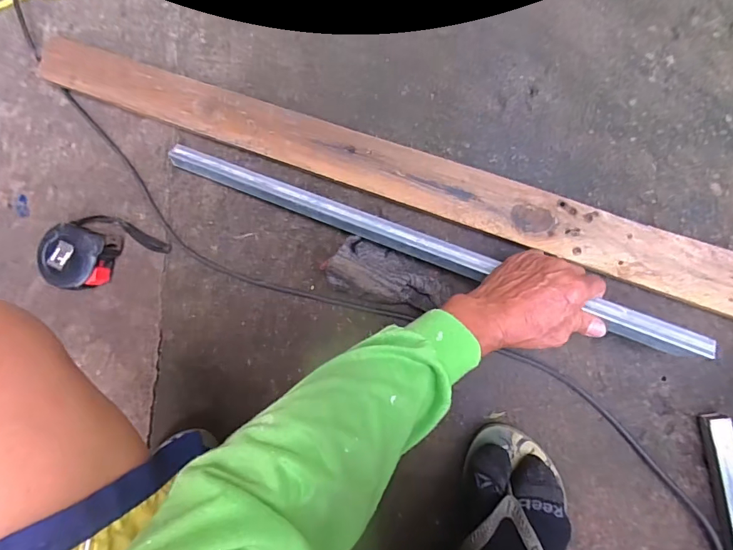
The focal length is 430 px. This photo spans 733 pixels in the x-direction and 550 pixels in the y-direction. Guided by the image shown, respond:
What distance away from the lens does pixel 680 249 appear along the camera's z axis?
426 mm

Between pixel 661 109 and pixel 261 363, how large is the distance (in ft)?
1.72

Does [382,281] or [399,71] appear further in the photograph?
[399,71]

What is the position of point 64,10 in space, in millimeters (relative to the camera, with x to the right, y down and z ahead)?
(-407, -357, 589)

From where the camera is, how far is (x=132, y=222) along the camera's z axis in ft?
1.80

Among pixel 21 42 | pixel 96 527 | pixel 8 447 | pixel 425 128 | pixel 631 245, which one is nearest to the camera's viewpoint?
pixel 8 447

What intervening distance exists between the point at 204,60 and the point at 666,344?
60.6 centimetres

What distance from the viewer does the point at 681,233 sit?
44.0 cm

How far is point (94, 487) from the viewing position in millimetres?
217

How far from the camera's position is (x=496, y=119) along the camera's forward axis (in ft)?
1.58

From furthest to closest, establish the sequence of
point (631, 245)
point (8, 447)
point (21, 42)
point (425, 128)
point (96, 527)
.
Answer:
point (21, 42), point (425, 128), point (631, 245), point (96, 527), point (8, 447)

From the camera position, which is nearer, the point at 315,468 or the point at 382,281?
the point at 315,468

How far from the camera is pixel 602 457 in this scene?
43.8 cm

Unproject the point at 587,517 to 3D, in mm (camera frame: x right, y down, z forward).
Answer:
(229, 251, 438)

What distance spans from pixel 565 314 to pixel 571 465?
192mm

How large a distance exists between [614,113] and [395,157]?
0.24 metres

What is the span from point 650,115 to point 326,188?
36.2cm

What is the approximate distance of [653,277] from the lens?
1.408 feet

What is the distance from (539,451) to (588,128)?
1.144 feet

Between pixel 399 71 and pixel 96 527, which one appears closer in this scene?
pixel 96 527

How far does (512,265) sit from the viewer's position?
0.39 m

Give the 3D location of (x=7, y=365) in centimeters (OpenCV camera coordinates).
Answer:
(-16.0, 4.0, 19.5)

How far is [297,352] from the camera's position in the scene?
50.3 centimetres
